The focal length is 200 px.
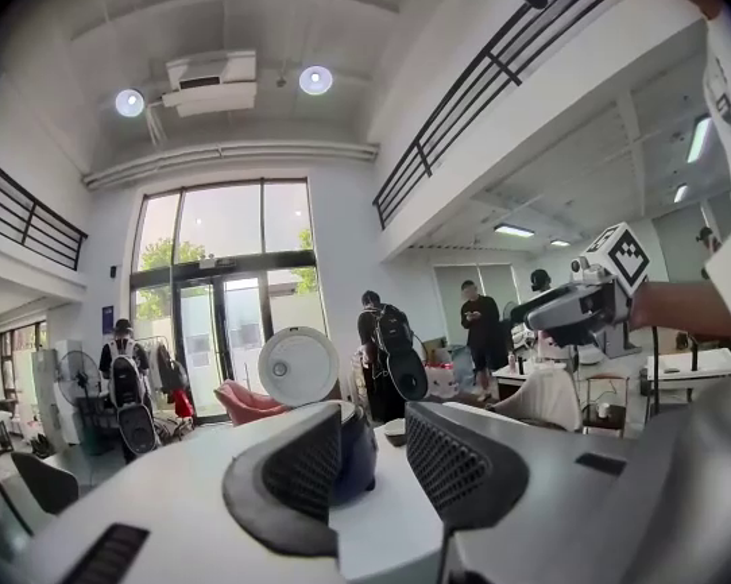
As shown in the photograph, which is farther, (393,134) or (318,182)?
(318,182)

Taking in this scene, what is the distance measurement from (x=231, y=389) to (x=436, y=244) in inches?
163.15

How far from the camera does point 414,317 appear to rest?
146.60 inches

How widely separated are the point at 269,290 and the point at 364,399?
2.327 meters

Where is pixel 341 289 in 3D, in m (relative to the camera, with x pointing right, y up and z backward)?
(-0.399, 0.047, -3.413)

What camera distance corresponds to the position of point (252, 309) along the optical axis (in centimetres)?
311.5

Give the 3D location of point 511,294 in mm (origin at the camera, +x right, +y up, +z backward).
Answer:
(4140, -31, -5003)

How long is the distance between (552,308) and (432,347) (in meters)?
3.769

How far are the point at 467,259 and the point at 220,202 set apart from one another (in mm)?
5463

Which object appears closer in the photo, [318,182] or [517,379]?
[517,379]

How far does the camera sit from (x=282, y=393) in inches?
22.83

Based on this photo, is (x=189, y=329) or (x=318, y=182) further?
(x=318, y=182)

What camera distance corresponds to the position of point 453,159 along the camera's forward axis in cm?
188.3

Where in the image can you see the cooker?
(355,444)

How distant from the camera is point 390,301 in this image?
3.633m

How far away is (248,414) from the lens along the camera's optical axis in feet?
4.661

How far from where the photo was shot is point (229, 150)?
2.943 m

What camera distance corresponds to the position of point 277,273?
133.66 inches
